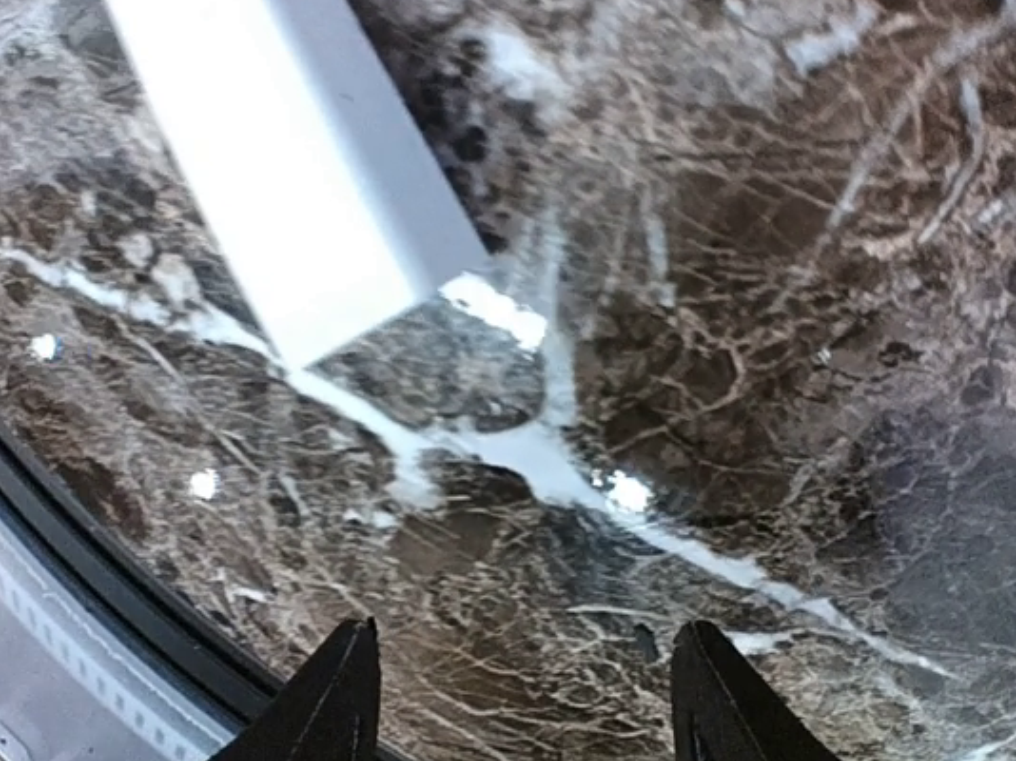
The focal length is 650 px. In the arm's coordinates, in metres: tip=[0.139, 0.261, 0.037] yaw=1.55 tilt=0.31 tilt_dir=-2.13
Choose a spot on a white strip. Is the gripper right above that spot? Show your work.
White strip: pixel (335, 215)
Going straight down, the gripper lands at: (565, 557)
Error right in the picture ≈ -0.024 m
Error up in the picture ≈ 0.068 m
Picture right, in the arm's axes = (cos(yaw), sin(yaw)) = (cos(1.55), sin(1.55)) = (0.021, 1.000)
Picture up, in the arm's axes = (-sin(yaw), cos(yaw)) = (-1.000, 0.021)
Move = error right × picture right + error up × picture up = -0.024 × (0.021, 1.000) + 0.068 × (-1.000, 0.021) = (-0.069, -0.023) m
Goal = tip + move = (0.139, 0.261) + (-0.069, -0.023) = (0.070, 0.238) m
Length of the move = √((-0.069)² + (-0.023)²) = 0.073 m
Lined up (within 0.02 m)? 0.073 ≥ 0.02, so no
